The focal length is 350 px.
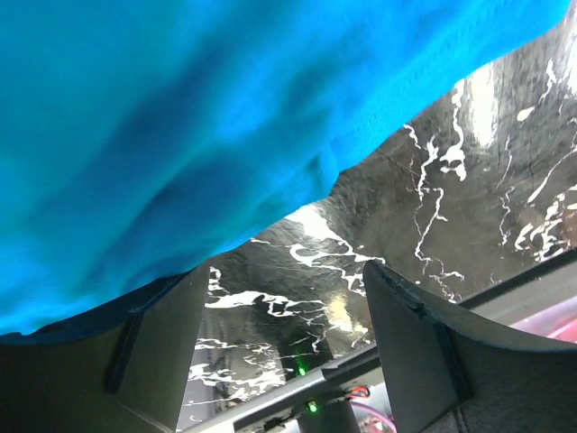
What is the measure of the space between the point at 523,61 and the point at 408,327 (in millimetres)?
102

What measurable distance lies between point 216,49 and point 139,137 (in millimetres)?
28

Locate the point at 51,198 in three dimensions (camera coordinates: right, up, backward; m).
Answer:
(-0.059, 0.005, -0.087)

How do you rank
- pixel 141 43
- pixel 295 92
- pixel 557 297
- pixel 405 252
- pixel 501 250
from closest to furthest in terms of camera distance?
pixel 141 43, pixel 295 92, pixel 405 252, pixel 501 250, pixel 557 297

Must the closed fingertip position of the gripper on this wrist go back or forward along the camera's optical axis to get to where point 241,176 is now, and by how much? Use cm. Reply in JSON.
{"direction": "back", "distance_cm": 4.6}

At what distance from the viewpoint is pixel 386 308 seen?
11.7cm

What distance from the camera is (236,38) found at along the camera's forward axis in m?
0.076

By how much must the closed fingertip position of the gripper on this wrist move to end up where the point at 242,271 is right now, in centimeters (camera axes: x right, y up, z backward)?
(-2.1, -0.6, -2.1)

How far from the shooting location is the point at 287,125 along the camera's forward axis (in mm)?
98

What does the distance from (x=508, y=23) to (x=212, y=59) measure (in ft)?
0.270

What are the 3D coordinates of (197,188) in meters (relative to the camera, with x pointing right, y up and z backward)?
(-0.026, 0.009, -0.101)

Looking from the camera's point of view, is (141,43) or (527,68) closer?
(141,43)

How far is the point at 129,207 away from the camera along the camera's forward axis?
0.095 metres

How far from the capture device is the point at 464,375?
0.214 feet

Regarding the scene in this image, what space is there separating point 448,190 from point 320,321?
0.419 ft

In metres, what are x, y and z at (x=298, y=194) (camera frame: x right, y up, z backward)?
(0.003, 0.009, -0.126)

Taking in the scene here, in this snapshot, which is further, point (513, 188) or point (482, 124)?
point (513, 188)

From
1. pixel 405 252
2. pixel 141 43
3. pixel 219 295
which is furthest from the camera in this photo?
pixel 405 252

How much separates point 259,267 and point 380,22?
11.8cm

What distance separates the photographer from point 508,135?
15.0 cm

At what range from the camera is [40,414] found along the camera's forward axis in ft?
0.179

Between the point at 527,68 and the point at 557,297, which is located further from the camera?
the point at 557,297

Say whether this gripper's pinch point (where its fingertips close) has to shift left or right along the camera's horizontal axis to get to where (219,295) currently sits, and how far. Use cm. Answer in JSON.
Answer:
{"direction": "left", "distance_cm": 3.4}

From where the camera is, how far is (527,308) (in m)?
0.378

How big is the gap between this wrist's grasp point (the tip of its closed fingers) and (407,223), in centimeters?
7.3

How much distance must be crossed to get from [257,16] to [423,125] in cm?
8.1

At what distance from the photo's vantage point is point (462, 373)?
0.066 m
